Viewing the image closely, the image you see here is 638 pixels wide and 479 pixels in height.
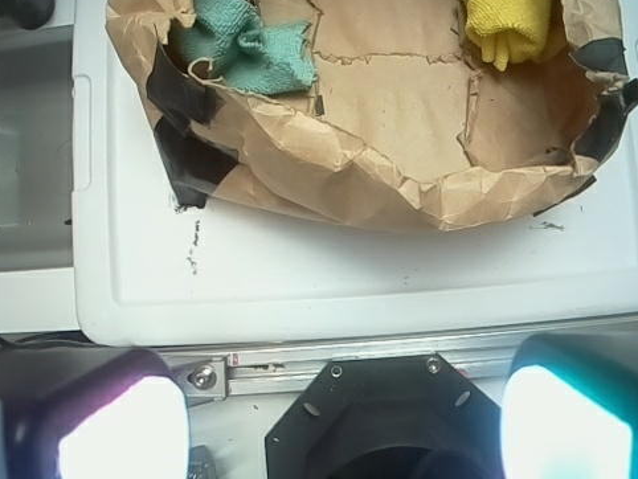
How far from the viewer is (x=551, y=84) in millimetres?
262

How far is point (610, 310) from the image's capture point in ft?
0.90

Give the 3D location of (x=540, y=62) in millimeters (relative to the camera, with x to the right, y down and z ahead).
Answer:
(141, -112, 264)

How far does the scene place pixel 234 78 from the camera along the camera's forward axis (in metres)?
0.27

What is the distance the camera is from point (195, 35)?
0.785 feet

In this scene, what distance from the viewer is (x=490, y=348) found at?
0.28 meters

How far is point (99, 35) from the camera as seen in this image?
0.29 m

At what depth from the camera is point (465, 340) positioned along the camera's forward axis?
276 millimetres

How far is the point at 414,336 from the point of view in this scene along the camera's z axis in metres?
0.28

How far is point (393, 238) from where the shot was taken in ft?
0.92
